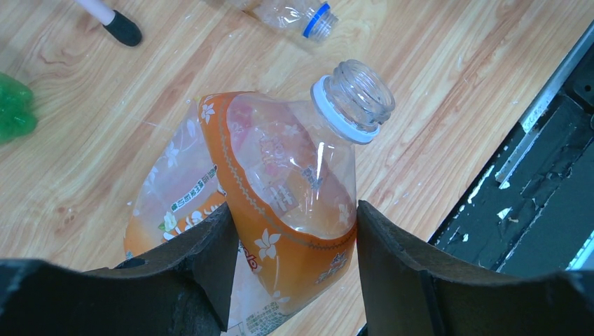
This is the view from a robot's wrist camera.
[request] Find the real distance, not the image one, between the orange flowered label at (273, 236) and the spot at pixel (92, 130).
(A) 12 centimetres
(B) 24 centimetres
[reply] B
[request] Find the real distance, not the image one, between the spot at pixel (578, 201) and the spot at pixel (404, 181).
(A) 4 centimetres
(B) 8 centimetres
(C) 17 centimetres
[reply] C
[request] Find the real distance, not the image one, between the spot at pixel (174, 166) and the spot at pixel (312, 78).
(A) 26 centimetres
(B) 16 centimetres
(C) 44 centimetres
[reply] B
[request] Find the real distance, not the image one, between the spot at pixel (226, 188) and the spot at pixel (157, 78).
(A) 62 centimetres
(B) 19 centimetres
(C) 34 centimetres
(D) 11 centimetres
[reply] B
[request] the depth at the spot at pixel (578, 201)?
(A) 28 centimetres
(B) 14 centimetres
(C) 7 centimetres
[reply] A
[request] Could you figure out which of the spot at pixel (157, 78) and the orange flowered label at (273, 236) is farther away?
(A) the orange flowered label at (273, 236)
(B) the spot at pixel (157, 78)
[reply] B
